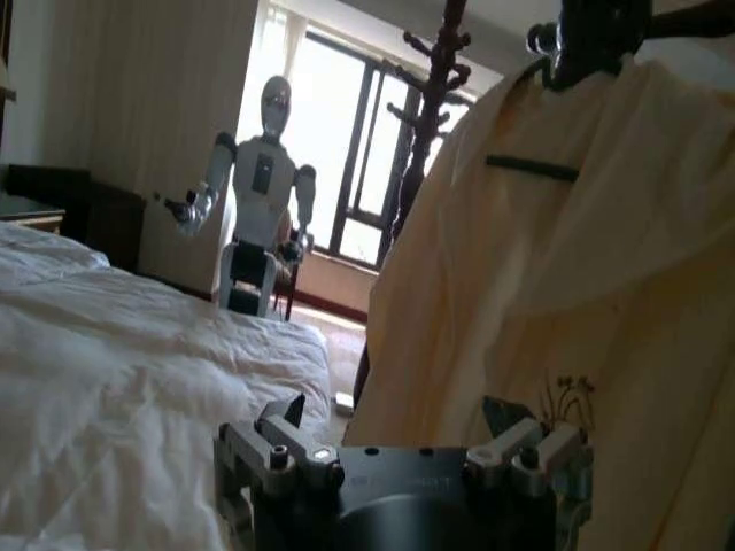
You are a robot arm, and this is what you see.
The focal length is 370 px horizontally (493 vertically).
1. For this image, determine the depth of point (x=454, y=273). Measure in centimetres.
44 cm, roughly.
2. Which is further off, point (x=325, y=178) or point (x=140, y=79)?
Point (x=325, y=178) is further.
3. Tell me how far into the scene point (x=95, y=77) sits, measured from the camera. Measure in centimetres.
Somewhere near 307 cm.
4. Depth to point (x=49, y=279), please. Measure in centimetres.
Roughly 131 cm from the viewpoint.
